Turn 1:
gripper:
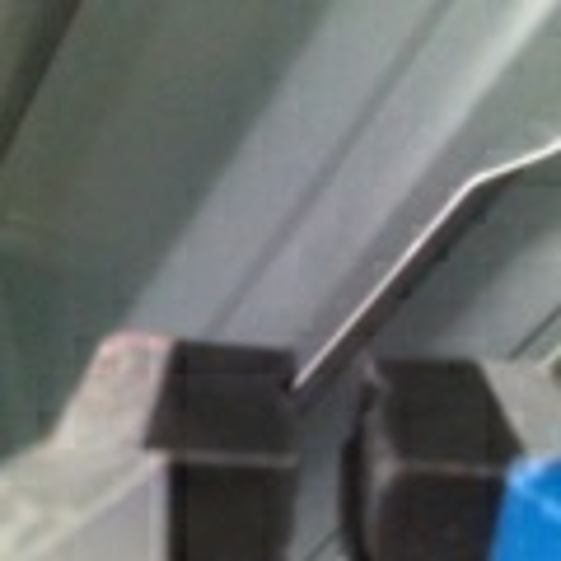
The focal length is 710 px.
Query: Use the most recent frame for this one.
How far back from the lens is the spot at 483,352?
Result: 0.174 m
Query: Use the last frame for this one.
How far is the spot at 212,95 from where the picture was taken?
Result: 0.176 m
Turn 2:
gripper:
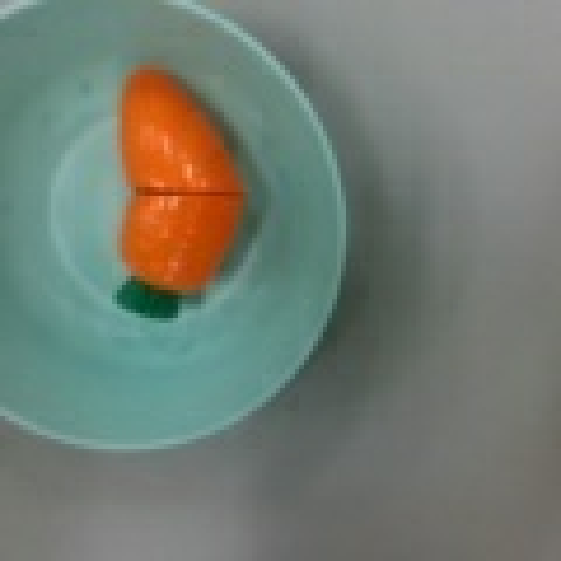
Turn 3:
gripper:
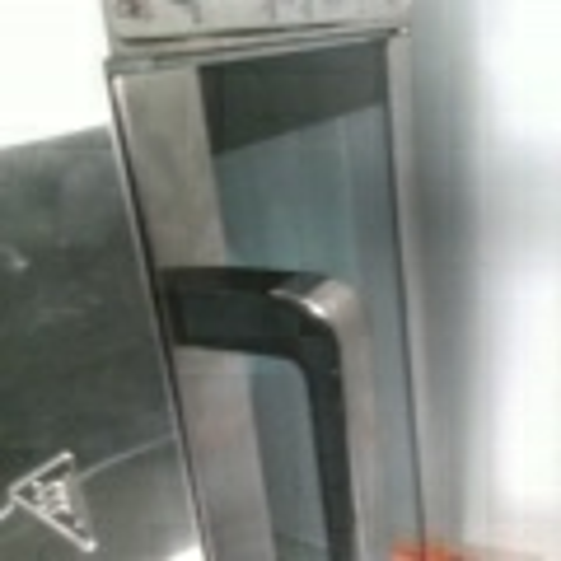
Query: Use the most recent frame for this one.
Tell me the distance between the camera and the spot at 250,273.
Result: 0.187 m
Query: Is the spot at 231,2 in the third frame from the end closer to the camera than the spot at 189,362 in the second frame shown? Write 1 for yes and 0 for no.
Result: 1
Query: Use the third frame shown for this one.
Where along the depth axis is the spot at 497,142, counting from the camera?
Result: 0.348 m
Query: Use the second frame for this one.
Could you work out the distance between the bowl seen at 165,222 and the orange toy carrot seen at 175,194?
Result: 0.009 m
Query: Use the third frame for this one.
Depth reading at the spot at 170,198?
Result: 0.184 m
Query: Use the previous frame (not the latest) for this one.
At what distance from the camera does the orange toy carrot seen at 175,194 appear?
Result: 0.218 m
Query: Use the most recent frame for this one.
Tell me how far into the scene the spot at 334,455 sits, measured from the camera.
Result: 0.177 m
